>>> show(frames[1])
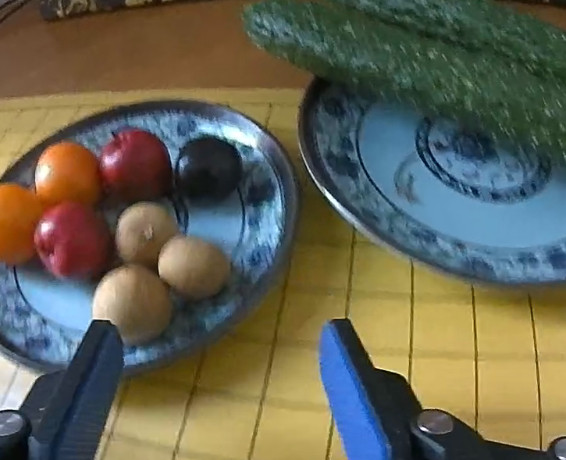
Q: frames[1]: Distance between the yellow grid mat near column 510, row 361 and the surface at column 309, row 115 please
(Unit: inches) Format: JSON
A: {"estimate_in": 5.3}
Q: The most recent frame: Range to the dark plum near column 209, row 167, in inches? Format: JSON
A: {"estimate_in": 7.4}
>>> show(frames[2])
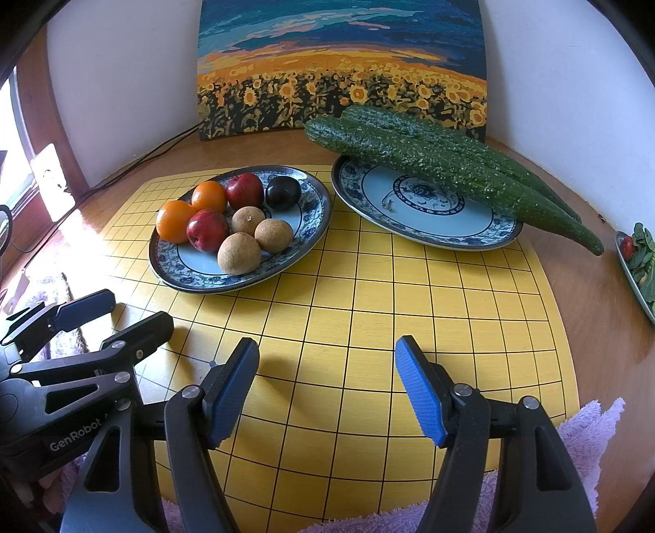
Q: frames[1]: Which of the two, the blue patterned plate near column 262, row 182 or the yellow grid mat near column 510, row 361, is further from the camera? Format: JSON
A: {"estimate": "blue patterned plate"}
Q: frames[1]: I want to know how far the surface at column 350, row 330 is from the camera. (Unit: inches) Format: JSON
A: {"estimate_in": 4.5}
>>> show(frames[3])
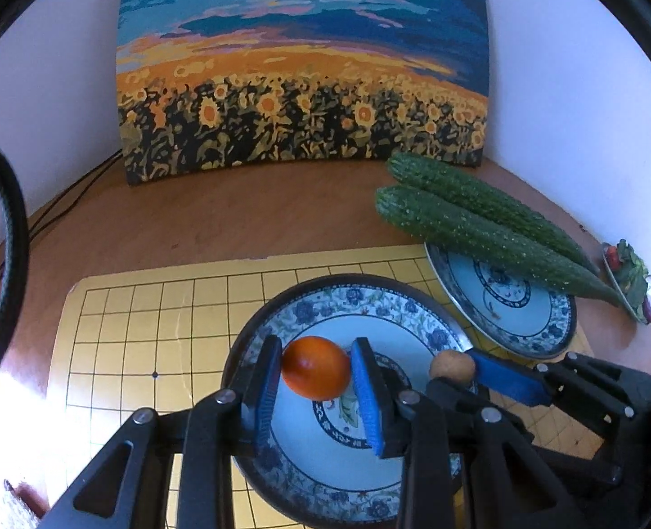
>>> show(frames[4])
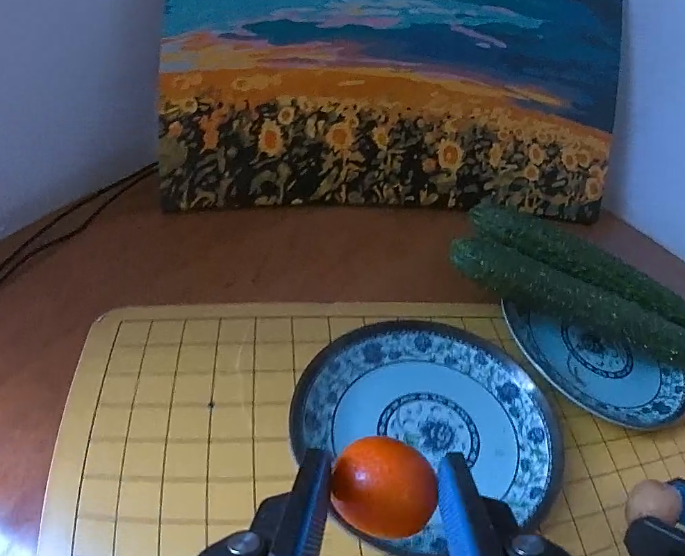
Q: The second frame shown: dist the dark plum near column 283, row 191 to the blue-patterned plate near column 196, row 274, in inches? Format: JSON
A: {"estimate_in": 3.4}
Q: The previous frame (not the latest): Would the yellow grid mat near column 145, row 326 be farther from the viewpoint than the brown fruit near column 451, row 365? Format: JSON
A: {"estimate": true}
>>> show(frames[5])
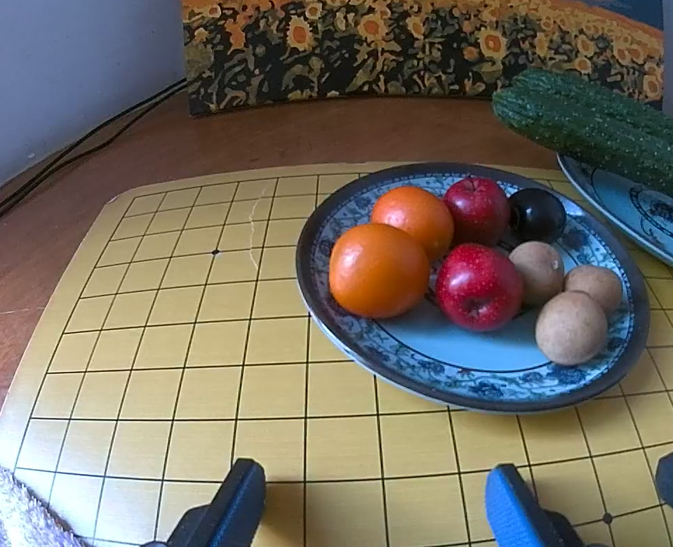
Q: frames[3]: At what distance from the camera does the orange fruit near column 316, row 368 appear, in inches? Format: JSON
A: {"estimate_in": 4.5}
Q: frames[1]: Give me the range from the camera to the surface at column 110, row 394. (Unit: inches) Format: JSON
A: {"estimate_in": 4.0}
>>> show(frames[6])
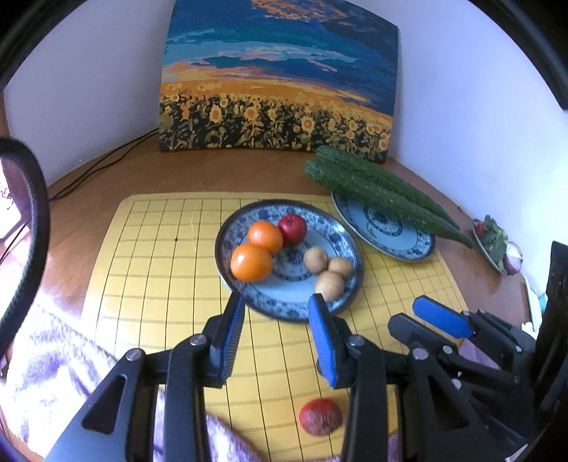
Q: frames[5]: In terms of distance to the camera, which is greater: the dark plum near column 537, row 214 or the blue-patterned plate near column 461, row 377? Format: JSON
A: {"estimate": "dark plum"}
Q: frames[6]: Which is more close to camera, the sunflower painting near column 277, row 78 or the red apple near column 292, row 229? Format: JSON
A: {"estimate": "red apple"}
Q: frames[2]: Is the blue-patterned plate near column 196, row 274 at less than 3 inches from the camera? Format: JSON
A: {"estimate": false}
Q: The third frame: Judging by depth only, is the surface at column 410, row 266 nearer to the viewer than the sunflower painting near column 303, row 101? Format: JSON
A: {"estimate": true}
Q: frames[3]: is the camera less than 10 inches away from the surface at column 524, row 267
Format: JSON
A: {"estimate": true}
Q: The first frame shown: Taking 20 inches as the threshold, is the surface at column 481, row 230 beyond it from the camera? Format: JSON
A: {"estimate": false}
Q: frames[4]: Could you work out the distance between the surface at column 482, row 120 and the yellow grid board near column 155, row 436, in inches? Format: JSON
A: {"estimate_in": 15.4}
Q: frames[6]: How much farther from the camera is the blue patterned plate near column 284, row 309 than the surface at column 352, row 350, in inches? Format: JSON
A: {"estimate_in": 4.1}
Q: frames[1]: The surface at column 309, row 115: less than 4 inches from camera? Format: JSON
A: {"estimate": false}
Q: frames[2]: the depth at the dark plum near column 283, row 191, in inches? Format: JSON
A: {"estimate_in": 7.1}
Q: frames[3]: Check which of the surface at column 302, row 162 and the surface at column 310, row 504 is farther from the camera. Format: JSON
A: {"estimate": "surface at column 302, row 162"}
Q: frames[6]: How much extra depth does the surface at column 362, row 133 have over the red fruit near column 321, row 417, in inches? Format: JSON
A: {"estimate_in": 11.7}
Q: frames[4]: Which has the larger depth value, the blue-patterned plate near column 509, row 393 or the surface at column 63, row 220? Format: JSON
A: {"estimate": "surface at column 63, row 220"}
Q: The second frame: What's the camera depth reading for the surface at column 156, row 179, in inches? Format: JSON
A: {"estimate_in": 10.8}
